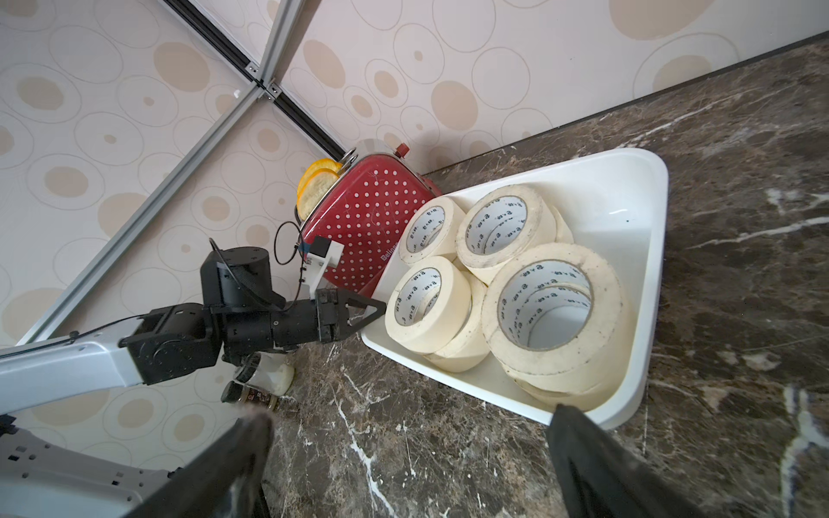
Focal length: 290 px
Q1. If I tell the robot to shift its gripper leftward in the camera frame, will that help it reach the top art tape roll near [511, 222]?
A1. No.

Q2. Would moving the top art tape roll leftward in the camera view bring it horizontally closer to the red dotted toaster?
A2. Yes.

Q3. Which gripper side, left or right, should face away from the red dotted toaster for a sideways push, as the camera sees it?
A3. Right.

